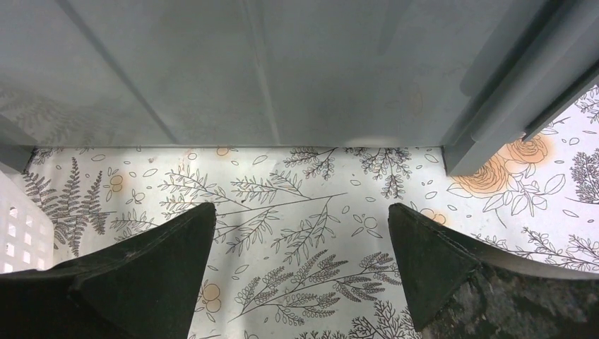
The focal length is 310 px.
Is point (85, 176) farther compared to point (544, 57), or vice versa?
point (85, 176)

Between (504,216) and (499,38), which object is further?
(504,216)

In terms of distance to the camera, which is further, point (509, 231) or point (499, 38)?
point (509, 231)

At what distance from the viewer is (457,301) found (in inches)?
3.28

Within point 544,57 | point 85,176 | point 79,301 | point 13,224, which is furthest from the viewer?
point 85,176

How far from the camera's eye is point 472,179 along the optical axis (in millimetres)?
205

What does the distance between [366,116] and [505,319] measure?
0.127 meters

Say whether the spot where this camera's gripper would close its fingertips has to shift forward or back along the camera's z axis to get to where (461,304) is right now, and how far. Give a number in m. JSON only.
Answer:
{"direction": "back", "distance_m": 0.068}

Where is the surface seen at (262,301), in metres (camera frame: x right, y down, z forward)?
(-0.023, 0.075, 0.178)

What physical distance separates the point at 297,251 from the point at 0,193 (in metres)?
0.157

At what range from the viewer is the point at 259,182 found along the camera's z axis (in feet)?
0.695

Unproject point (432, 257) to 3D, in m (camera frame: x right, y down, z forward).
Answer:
(0.042, 0.027, 0.099)

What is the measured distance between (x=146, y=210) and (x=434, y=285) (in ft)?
0.605

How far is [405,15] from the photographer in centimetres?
11.0

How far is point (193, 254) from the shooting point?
0.122 m

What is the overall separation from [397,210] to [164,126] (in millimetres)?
148

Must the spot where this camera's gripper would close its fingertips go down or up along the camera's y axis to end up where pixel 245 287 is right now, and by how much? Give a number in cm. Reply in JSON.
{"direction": "down", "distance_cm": 5.0}

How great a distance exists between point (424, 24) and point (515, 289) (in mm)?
95

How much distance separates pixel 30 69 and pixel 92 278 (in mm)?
139

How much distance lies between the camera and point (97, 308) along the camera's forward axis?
2.60 inches

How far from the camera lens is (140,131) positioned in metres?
0.199

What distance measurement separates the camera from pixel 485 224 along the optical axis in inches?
7.51

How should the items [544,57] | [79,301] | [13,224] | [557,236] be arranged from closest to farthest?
[79,301] < [544,57] < [13,224] < [557,236]

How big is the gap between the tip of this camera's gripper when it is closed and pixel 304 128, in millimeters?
60

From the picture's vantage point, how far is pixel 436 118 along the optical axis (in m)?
0.171

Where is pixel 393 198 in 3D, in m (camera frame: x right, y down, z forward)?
(0.060, 0.017, 0.202)

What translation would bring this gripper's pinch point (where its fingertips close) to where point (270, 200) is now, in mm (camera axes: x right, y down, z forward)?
(-20, 0, 56)
